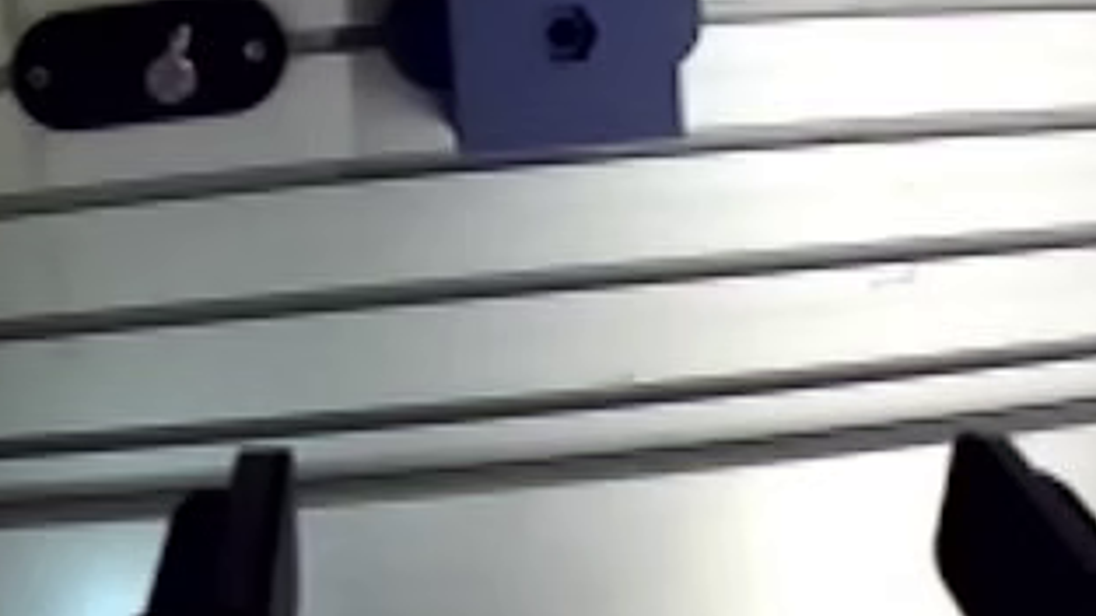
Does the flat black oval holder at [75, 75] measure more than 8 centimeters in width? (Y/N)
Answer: N
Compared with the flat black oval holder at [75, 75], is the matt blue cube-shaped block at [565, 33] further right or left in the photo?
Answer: right
